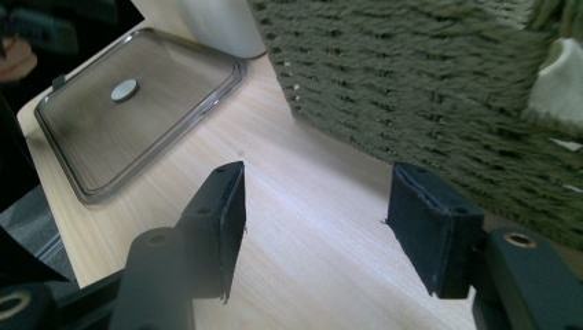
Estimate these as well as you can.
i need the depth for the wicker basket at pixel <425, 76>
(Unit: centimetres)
13 cm, roughly.

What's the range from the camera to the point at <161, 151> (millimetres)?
278 mm.

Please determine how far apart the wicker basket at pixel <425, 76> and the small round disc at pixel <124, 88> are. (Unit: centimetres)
Straight line: 36 cm.

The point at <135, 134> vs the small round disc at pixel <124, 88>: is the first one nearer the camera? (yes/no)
yes

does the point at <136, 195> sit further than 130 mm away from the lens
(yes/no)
yes

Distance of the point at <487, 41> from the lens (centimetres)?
Somewhere near 10 cm.

